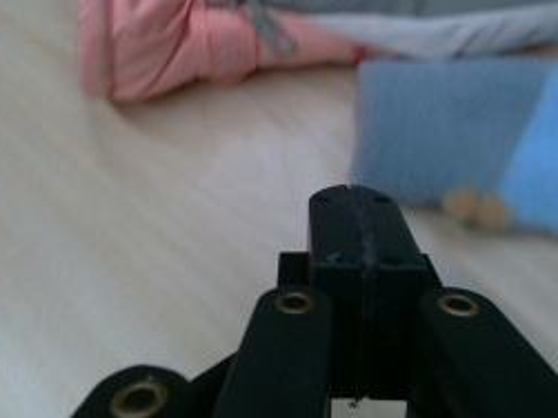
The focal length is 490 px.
[request] Please identify which of the point at (521, 321) and the point at (105, 154) is nearest the camera.
[reply] Pretty sure it's the point at (521, 321).
[request] Which is the closer of the two, the point at (419, 30) or the point at (167, 314)?
[reply] The point at (167, 314) sits closer.
[request] What's the camera depth reading for the point at (192, 210), in cm? A rough figure will do.
[reply] About 16 centimeters.
[request] Give me the depth of the point at (543, 332). I need it in cm. A rough figure will do.
[reply] It's roughly 13 centimeters from the lens.
[request] What is the depth value of the point at (81, 287), in cm? A rough figure will do.
[reply] The camera is 16 centimeters from the point at (81, 287).
[request] Let me check the distance from the point at (419, 30) to the point at (81, 287). I need it in cm. A rough figure will do.
[reply] I'd say 15 centimeters.
[request] Estimate the distance that separates the point at (167, 314) and the point at (521, 321). I need it in cm. A rough figure will do.
[reply] roughly 10 centimeters
